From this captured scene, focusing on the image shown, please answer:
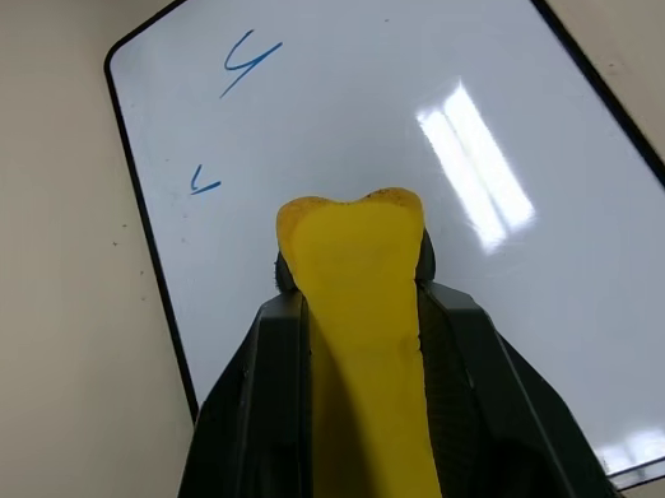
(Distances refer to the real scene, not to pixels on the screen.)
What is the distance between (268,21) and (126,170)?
0.346 feet

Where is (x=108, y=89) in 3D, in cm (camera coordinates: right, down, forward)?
(-12.3, -8.8, 27.2)

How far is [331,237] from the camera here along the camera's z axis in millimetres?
98

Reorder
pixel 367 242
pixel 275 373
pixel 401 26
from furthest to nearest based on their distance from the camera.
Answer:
1. pixel 401 26
2. pixel 367 242
3. pixel 275 373

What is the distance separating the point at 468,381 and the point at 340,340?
0.094ft

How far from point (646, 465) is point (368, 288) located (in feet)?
0.41

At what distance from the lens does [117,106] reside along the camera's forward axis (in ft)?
0.87

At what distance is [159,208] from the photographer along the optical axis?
244mm

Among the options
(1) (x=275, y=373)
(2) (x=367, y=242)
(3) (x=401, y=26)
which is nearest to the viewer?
(1) (x=275, y=373)

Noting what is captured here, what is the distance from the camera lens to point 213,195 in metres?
0.24

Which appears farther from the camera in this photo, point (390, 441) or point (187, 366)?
point (187, 366)

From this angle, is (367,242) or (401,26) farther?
(401,26)

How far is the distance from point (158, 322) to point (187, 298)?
0.064 ft

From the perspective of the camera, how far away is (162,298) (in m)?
0.23

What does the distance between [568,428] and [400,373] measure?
0.03 m

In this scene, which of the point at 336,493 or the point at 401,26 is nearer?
the point at 336,493

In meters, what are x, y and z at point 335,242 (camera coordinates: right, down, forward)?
(0.001, -0.001, 0.098)

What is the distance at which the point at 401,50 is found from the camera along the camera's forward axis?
0.22 meters

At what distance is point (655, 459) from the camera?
6.27 inches

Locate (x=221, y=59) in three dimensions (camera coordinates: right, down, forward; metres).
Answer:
(-0.056, -0.095, 0.251)

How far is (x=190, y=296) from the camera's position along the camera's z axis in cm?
22.9

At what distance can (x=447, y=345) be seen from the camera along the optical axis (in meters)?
0.08
